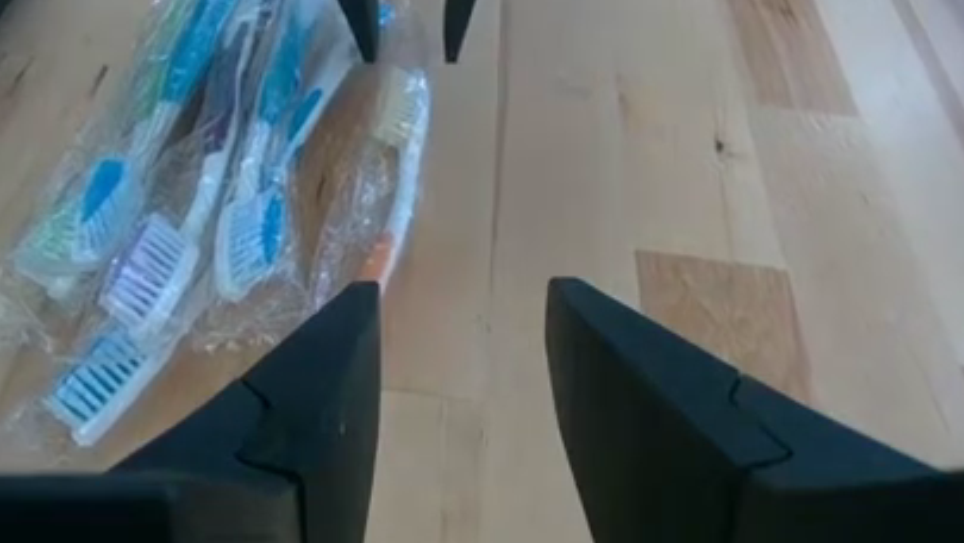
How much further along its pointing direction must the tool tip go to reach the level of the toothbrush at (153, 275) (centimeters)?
6.5cm
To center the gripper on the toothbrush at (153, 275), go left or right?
left
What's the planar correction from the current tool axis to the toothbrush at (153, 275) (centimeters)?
left: 6.9cm, down: 3.2cm
